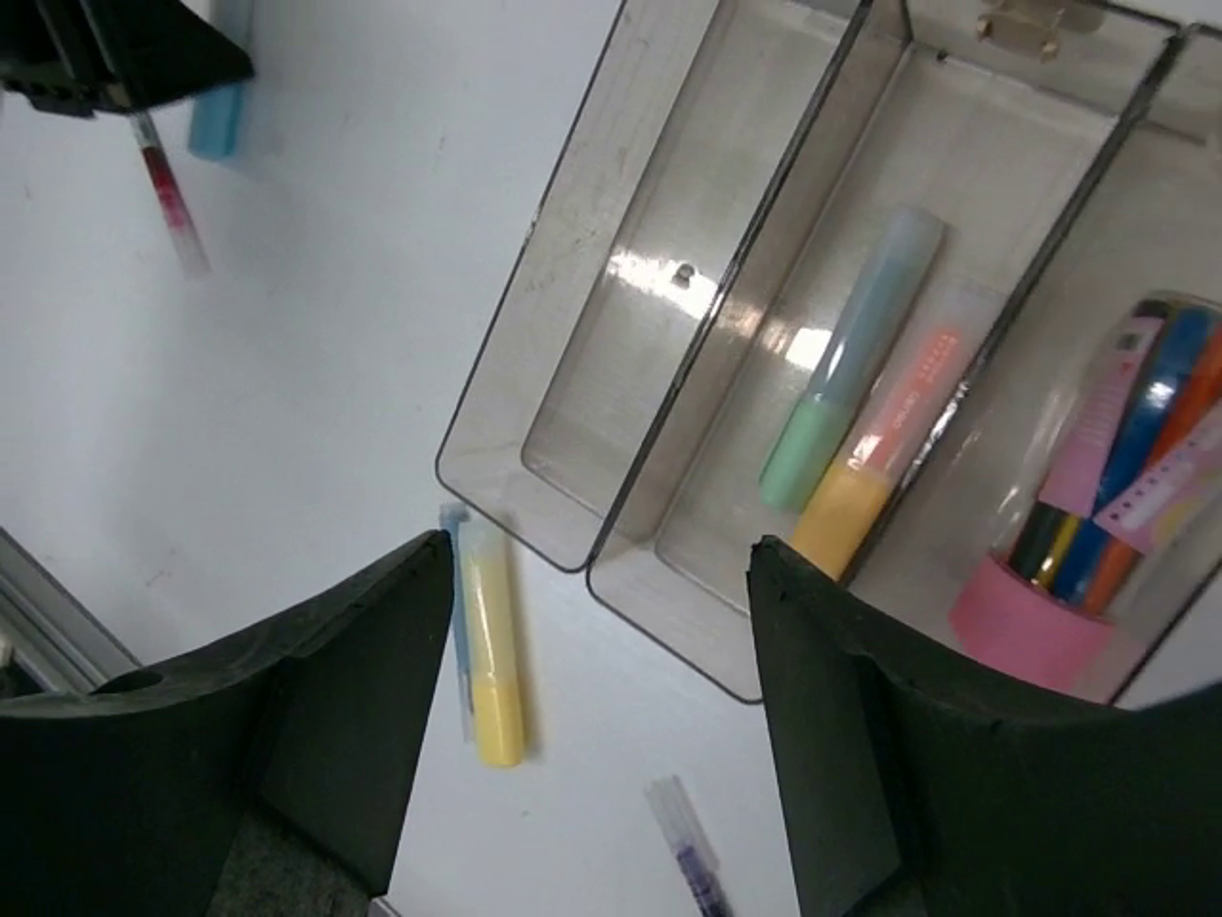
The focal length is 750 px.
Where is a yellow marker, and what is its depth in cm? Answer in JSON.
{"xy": [485, 549], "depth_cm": 35.5}
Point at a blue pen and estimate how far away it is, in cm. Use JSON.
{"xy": [1186, 335], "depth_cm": 20.5}
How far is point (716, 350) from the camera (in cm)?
28.4
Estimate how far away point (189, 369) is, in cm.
44.6
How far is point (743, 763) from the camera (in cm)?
31.8
